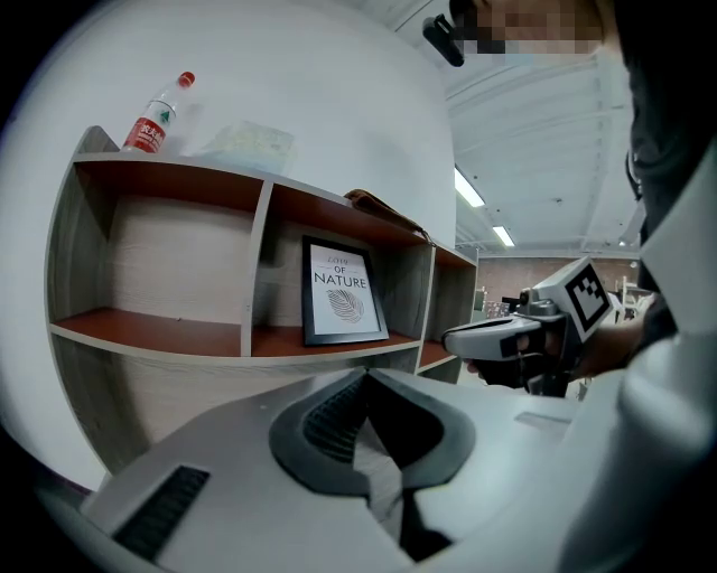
**How far does the camera sit from the point at (244,227)? Tell me briefly.**
256 mm from the camera.

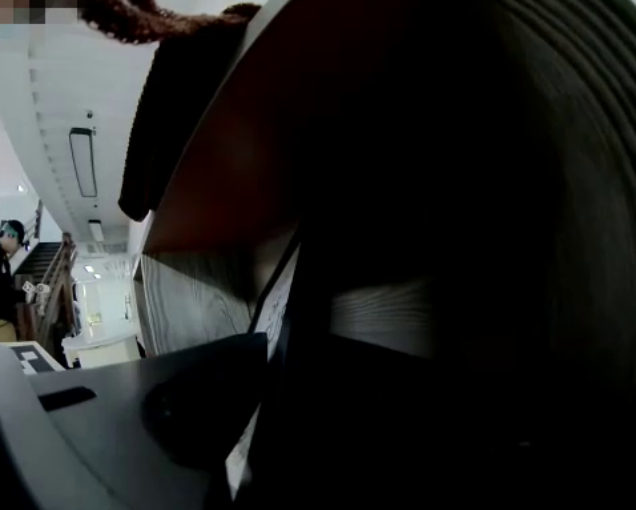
**How far does the camera sit from the point at (366,304)? Tell me briefly.**
169 mm from the camera.

